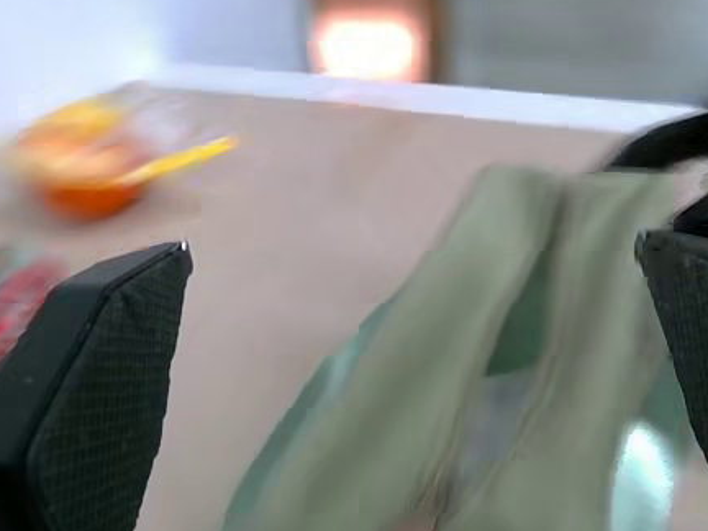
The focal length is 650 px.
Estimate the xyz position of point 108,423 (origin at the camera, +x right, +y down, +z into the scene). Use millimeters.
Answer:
(-27, 17, 72)

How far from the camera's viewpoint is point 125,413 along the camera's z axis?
77mm

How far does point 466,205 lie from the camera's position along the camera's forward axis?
0.270 meters

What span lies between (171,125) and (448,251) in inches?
14.17

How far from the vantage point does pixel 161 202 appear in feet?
1.894

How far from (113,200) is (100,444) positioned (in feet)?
1.661

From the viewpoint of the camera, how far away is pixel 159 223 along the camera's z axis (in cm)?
54.9

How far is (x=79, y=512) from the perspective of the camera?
0.066 m

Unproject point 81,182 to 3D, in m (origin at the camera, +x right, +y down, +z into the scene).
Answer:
(-0.215, -0.066, 0.510)

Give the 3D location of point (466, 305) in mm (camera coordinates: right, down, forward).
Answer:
(42, 15, 243)

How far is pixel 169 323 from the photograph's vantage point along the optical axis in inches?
3.79

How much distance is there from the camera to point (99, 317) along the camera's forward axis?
0.237 feet

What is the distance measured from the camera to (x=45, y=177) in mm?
506

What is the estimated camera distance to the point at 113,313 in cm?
7.5
